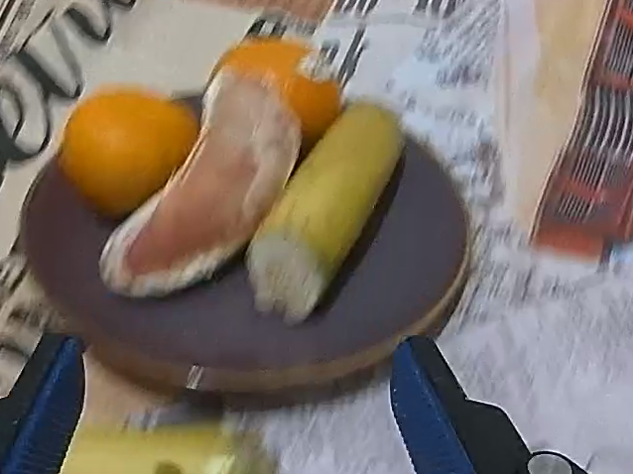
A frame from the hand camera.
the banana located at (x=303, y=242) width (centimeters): 3
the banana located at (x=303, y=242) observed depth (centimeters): 22
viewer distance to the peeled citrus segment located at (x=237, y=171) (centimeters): 24
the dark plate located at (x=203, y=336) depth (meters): 0.22
